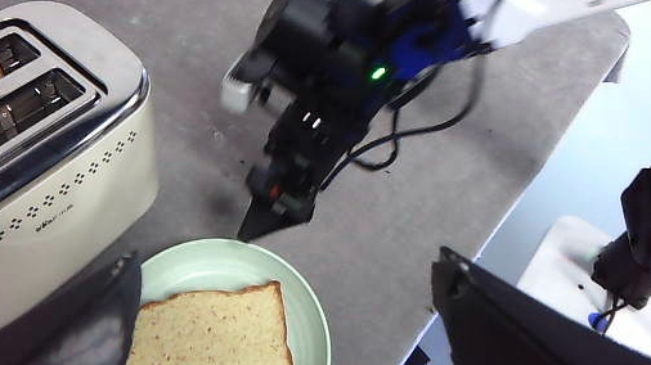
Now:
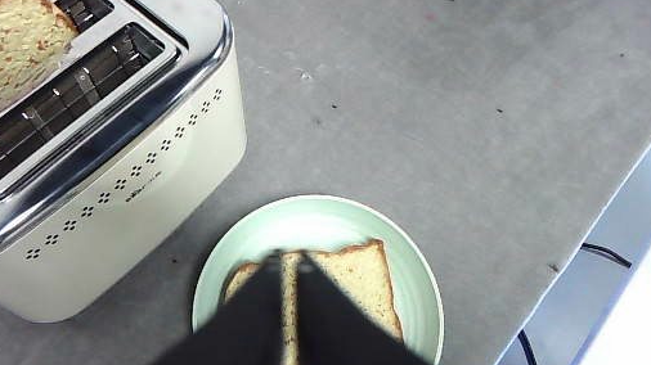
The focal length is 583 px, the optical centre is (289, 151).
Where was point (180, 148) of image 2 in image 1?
[93, 183]
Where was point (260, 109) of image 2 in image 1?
[173, 162]
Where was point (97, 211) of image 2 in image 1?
[7, 236]
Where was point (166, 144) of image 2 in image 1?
[80, 178]
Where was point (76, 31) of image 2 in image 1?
[2, 73]
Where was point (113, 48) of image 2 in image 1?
[36, 90]
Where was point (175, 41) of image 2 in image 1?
[95, 87]
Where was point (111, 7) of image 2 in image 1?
[37, 54]
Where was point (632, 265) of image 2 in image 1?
hidden
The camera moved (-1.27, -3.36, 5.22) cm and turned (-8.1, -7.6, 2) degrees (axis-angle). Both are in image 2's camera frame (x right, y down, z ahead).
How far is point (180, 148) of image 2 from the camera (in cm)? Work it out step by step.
In image 1: (93, 183)
Lens distortion: small
Corrected for the turn = (93, 183) rotated by (8.1, 7.6, -2) degrees = (176, 106)
Shift in y = 106 - 148 = -42 px
Pixels from centre = 106 - 151 = -45 px
Depth = (focal length * move down - pixels from centre * move ahead) / shift = (583 * (-3.36) - (-45) * 5.22) / (-42) = (-1958.88 - (-234.9)) / (-42) = -1723.98 / (-42) = 41.0 cm
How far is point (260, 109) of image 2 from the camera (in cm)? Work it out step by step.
In image 1: (173, 162)
Lens distortion: small
Corrected for the turn = (173, 162) rotated by (8.1, 7.6, -2) degrees = (250, 82)
Shift in y = 82 - 109 = -27 px
Pixels from centre = 82 - 151 = -69 px
Depth = (focal length * move down - pixels from centre * move ahead) / shift = (583 * (-3.36) - (-69) * 5.22) / (-27) = (-1958.88 - (-360.18)) / (-27) = -1598.7 / (-27) = 59.2 cm
